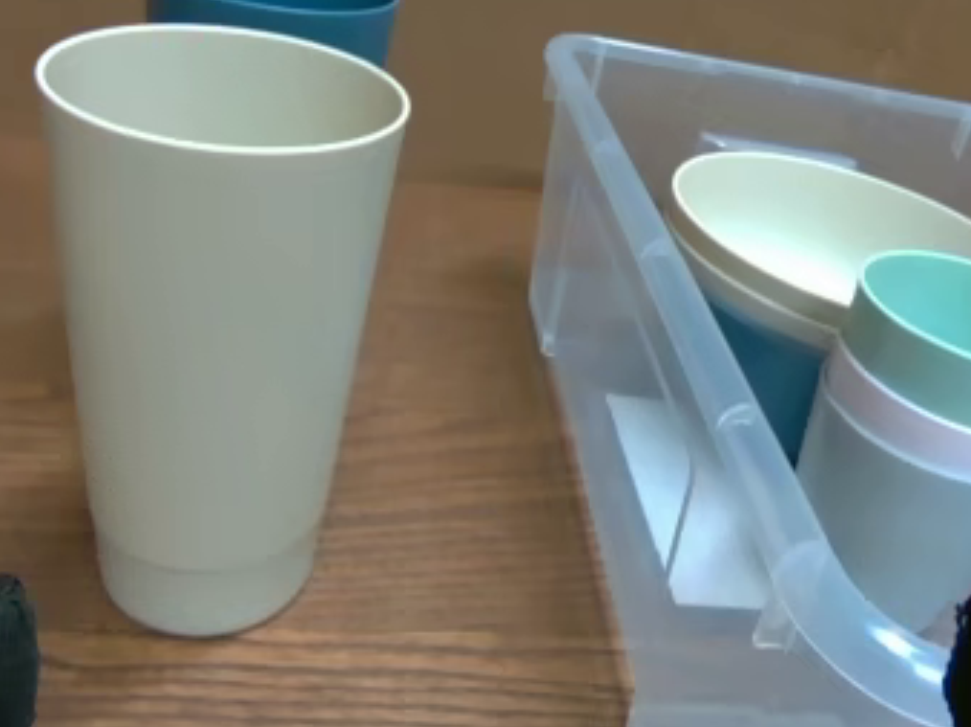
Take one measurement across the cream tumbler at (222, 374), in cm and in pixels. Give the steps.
Actual span ~ 17.9 cm
Opposite edges: (222, 27), (222, 633)
Span in the image = 633 - 27 = 606 px
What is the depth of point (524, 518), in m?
0.359
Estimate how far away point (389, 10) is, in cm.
32.2
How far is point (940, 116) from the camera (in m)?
0.500
